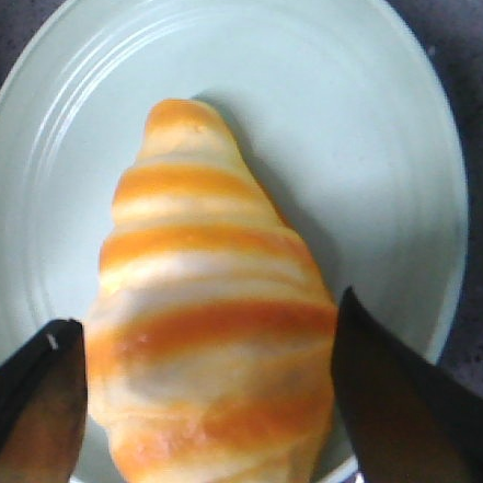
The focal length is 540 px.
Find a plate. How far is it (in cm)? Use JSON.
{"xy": [325, 88], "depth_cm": 17.9}
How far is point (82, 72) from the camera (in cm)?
22.8
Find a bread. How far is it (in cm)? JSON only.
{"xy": [211, 321], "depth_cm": 13.1}
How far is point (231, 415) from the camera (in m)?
0.129
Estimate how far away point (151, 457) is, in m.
0.134
